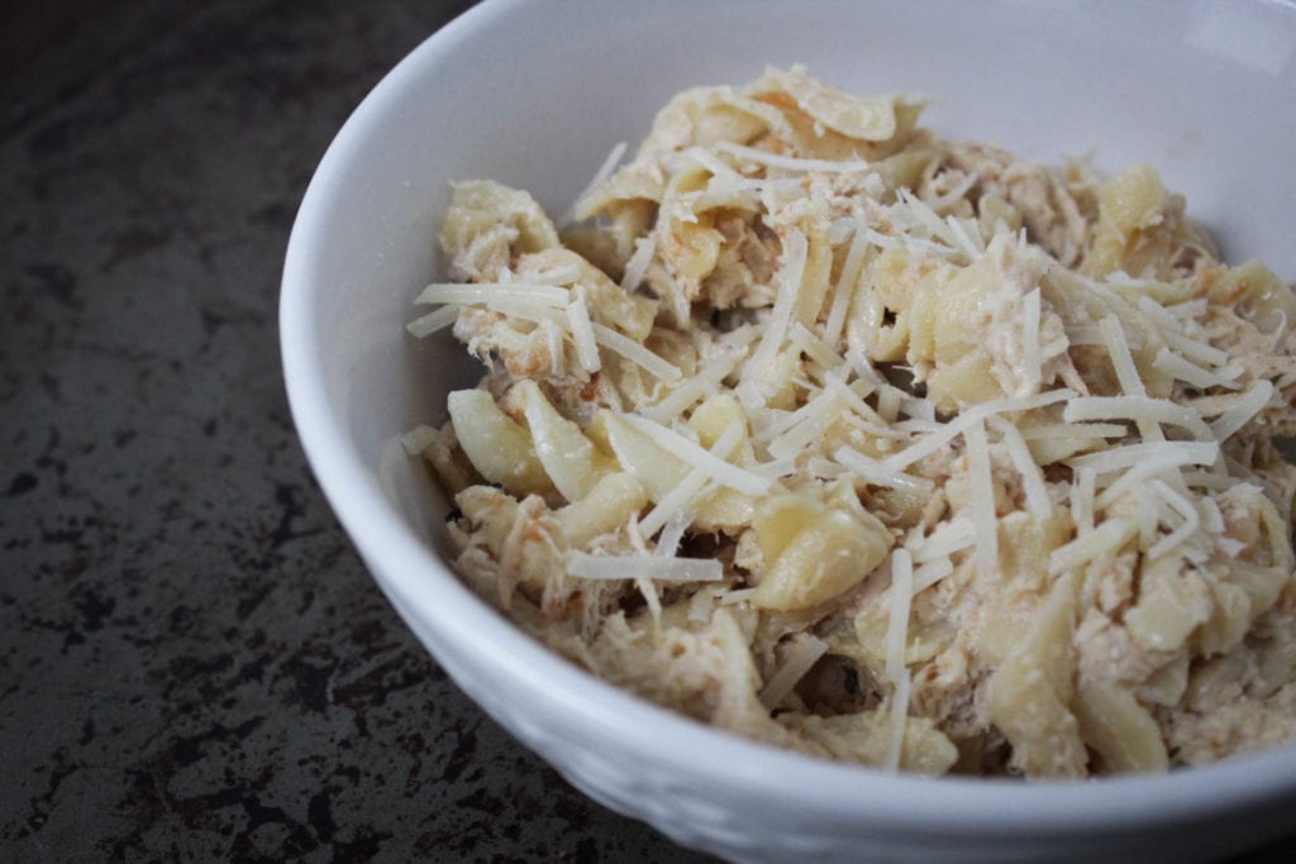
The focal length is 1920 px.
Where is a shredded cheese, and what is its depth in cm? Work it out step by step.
Location: (643, 568)
Edges: (568, 563), (723, 572)
Span in the image = sqrt((723 - 568)^2 + (572 - 563)^2) = 155 px
True span: about 2.0 cm
Distance from the camera = focal length * true span / span in the image = 1920 * 2.0 / 155 = 24.8 cm
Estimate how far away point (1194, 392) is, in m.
0.27
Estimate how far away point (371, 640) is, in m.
0.30
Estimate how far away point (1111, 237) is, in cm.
29.2
